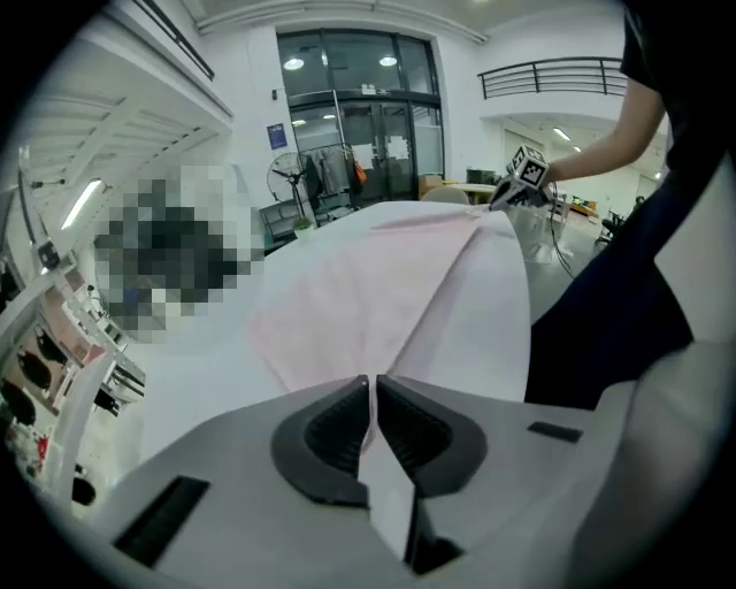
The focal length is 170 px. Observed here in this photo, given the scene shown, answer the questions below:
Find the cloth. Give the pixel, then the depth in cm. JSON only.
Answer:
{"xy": [380, 277], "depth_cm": 32.3}

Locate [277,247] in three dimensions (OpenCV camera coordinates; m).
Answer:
(-0.526, -0.268, 0.921)

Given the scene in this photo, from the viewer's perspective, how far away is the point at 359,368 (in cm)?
18.8

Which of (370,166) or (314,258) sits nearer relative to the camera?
(314,258)

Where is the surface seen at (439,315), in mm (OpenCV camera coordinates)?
(100, 30, 232)

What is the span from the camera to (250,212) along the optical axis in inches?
95.02

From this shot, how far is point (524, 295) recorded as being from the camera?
23.0 centimetres

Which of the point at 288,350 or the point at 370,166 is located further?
the point at 370,166

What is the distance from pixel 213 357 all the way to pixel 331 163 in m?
3.81

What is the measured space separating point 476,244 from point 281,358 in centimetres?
46.8

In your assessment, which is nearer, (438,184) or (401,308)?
(401,308)

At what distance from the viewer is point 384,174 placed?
11.303ft

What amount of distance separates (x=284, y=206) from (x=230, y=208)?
37.85 inches

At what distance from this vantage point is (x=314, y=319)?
0.862 feet

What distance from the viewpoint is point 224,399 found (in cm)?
16.5

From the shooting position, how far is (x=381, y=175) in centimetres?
343.6

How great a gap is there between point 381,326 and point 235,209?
3.39 metres

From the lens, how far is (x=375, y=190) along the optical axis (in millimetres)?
3587
